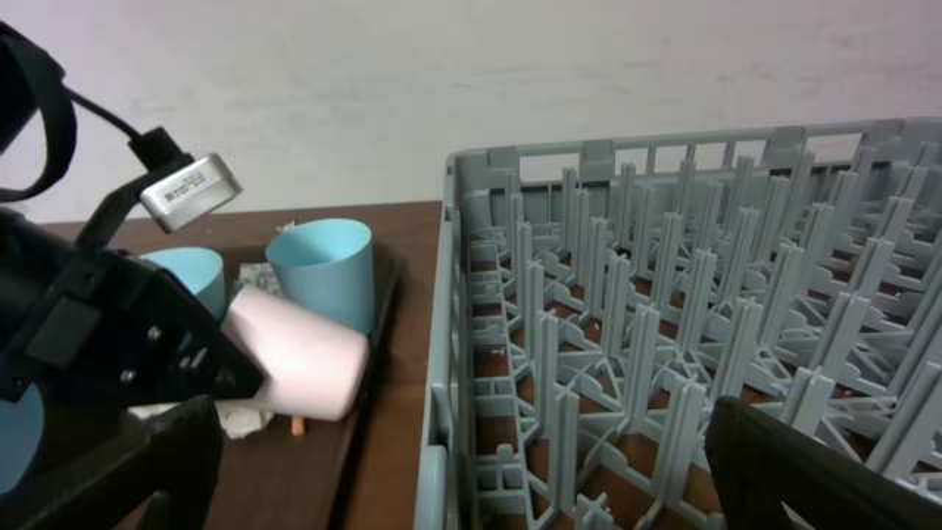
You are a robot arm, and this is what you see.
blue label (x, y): not in view
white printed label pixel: x=187, y=186
